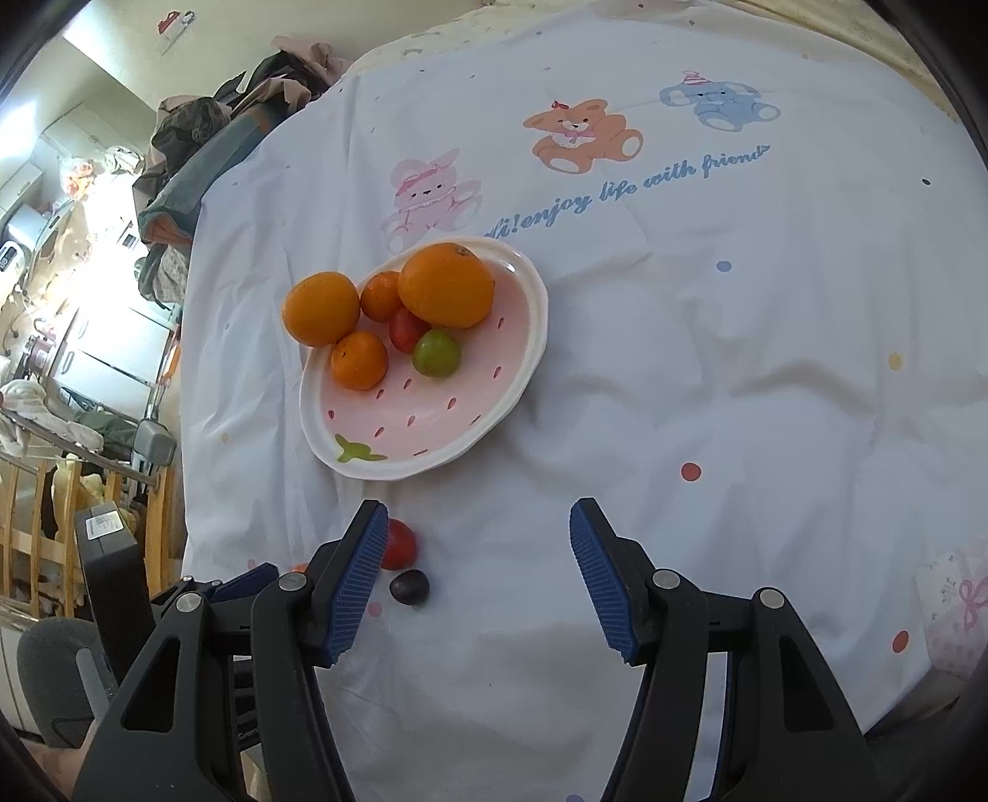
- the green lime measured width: 3 centimetres
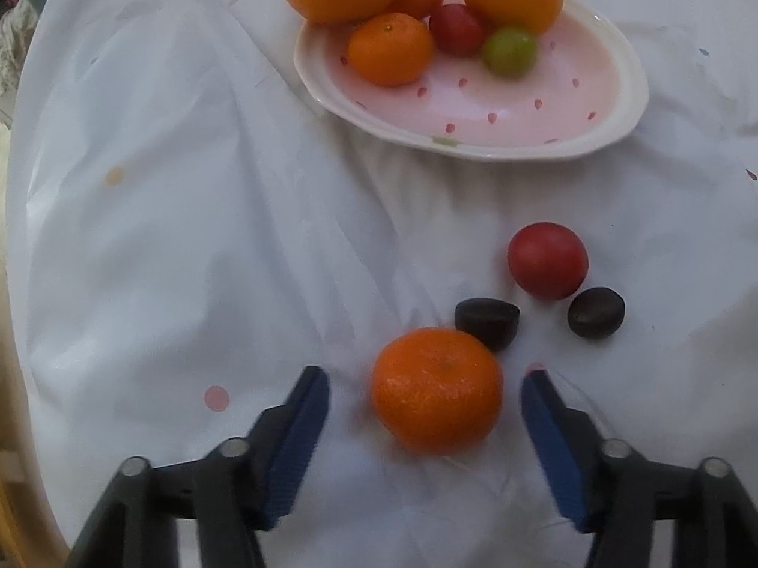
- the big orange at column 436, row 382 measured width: 4 centimetres
